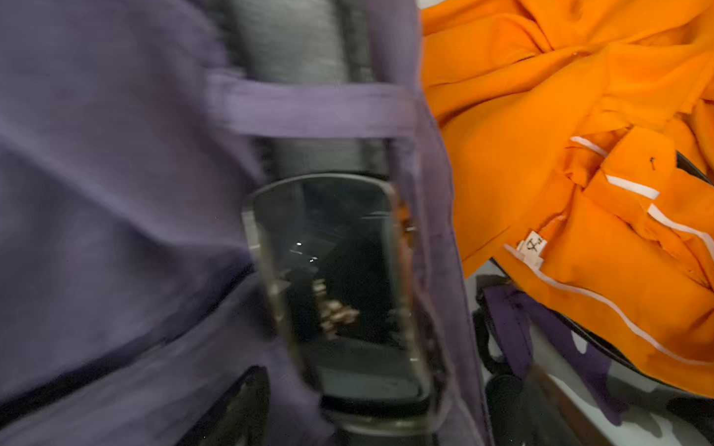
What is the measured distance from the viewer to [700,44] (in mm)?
241

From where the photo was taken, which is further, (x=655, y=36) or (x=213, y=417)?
(x=655, y=36)

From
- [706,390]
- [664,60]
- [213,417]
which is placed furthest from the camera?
[664,60]

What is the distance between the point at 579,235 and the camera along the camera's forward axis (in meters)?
0.280

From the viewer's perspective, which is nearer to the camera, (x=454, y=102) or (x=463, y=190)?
(x=463, y=190)

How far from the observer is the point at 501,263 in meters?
0.250

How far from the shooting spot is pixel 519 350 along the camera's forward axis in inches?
9.72

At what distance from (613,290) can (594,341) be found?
0.209 feet

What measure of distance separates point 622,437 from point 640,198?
173 mm

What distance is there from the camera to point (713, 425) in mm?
232

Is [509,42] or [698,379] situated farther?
[509,42]

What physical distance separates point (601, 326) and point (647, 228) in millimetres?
124

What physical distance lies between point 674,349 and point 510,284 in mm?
146

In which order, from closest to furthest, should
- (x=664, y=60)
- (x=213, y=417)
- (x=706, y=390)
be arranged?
(x=213, y=417), (x=706, y=390), (x=664, y=60)

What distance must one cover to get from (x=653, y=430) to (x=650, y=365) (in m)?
0.040

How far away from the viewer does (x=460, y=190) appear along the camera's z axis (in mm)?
245

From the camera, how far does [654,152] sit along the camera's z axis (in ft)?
0.802

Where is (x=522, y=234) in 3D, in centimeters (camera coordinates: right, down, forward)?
(15.0, 0.9, 28.6)

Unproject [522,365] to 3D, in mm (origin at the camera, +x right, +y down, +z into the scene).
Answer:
(124, 98, 244)

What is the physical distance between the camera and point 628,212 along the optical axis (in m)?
0.274

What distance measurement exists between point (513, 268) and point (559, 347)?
0.238ft

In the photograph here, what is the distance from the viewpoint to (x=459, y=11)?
0.281m

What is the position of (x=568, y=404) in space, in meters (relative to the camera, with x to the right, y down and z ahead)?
(0.049, 0.039, 0.075)
